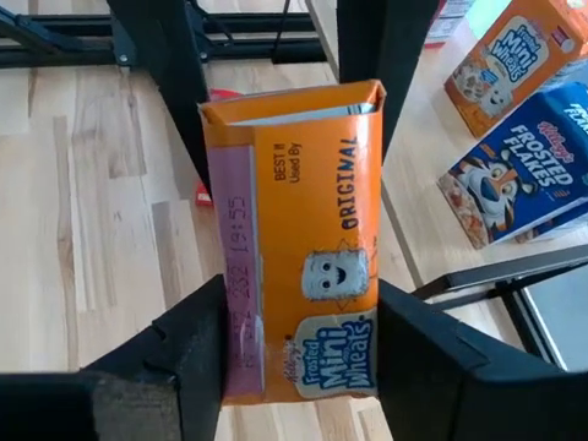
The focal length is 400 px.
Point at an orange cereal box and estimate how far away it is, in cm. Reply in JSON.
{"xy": [293, 140], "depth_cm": 7.7}
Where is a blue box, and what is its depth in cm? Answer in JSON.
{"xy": [556, 163], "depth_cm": 26.5}
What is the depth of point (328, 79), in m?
0.609
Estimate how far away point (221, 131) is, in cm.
7.9
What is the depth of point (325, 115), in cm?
7.7
